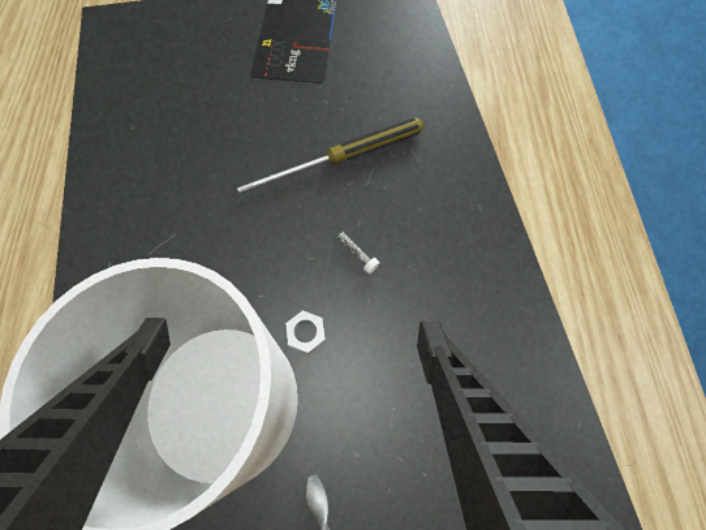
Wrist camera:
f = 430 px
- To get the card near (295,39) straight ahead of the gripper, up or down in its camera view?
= up
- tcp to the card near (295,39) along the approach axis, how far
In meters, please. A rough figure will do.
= 0.25
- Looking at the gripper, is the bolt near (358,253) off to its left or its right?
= right
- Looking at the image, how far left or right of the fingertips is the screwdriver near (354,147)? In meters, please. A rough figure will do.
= 0.03 right
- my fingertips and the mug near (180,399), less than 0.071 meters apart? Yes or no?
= no
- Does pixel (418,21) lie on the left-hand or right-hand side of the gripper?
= right
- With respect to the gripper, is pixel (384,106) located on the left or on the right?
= right
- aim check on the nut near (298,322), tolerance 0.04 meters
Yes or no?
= no
